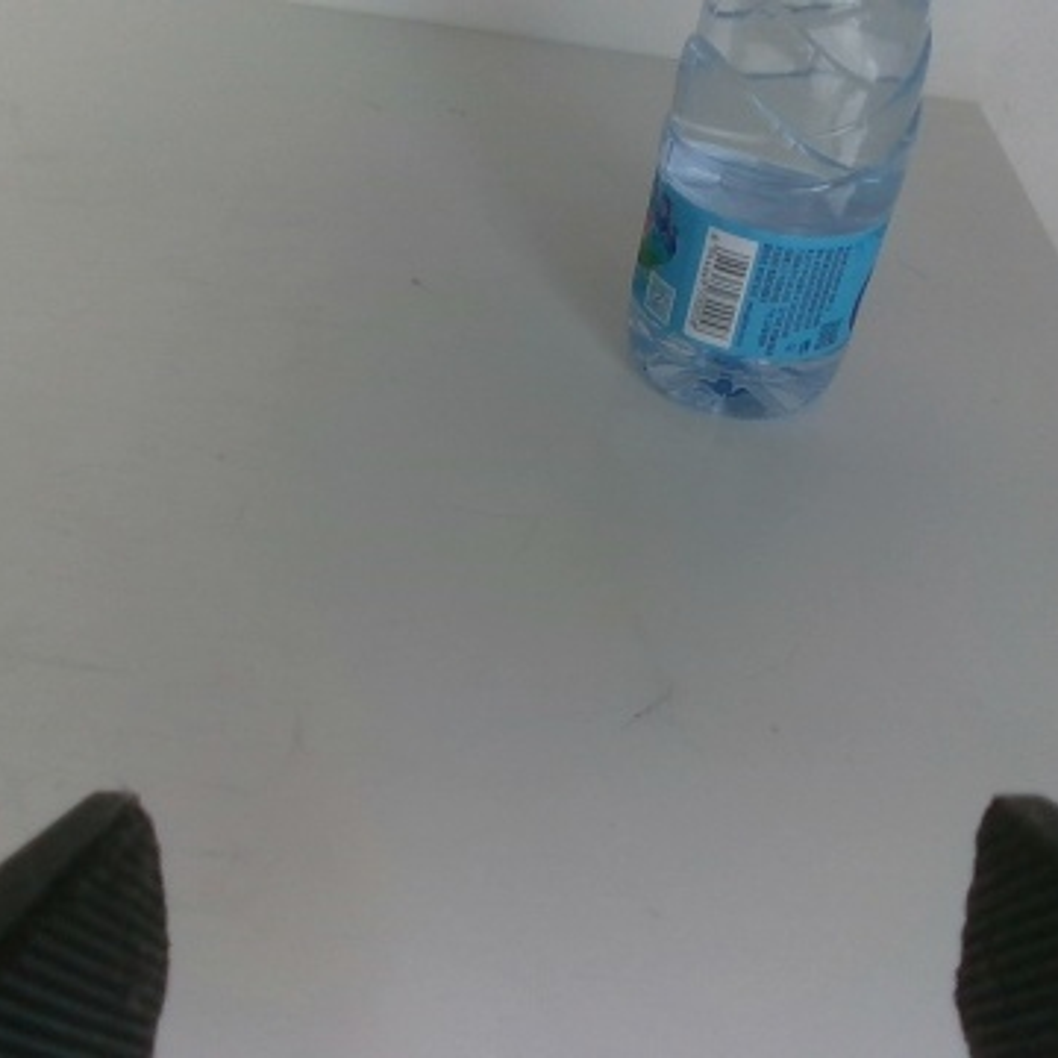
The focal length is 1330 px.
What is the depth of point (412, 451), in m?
0.36
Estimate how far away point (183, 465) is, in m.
0.34
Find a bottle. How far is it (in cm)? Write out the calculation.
Pixel: (792, 121)
Edge pixels: (660, 173), (885, 220)
Span in pixels = sqrt((885 - 660)^2 + (220 - 173)^2) = 230 px
Physical span: about 6.0 cm
Distance = focal length * physical span / span in pixels = 1330 * 6.0 / 230 = 34.7 cm
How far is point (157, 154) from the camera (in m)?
0.46
